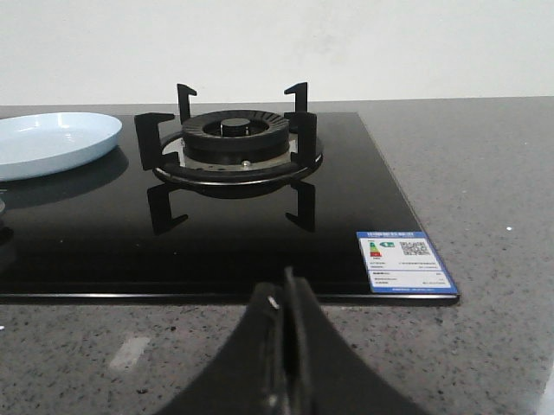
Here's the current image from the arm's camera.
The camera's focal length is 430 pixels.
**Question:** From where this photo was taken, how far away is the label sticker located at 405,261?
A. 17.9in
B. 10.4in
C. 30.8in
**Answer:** B

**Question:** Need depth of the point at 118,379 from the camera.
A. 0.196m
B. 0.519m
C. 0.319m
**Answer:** A

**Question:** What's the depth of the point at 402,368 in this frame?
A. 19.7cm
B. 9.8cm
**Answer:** A

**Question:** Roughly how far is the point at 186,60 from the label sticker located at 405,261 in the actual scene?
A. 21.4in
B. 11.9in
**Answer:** A

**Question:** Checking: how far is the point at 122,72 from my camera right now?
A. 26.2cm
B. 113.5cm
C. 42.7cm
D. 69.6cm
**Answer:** D

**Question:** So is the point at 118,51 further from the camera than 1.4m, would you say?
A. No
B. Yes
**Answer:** A

